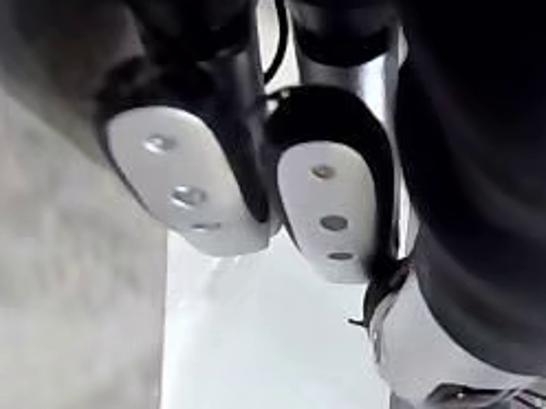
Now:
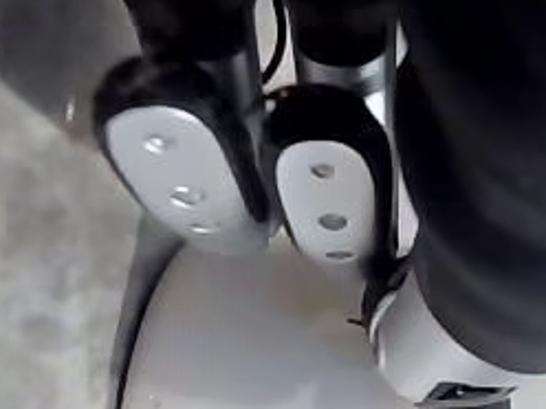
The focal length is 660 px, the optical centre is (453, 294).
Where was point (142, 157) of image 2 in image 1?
on the gripper
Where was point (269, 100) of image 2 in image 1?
on the gripper
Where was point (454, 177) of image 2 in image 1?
on the gripper
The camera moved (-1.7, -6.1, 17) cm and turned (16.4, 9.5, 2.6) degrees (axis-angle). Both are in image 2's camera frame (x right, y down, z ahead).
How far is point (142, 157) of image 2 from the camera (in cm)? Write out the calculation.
Same point in image 1: it moves with the camera, so can't triangulate
Depth ≈ 9.9 cm
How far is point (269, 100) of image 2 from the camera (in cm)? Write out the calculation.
Same point in image 1: it moves with the camera, so can't triangulate
Depth ≈ 10.5 cm
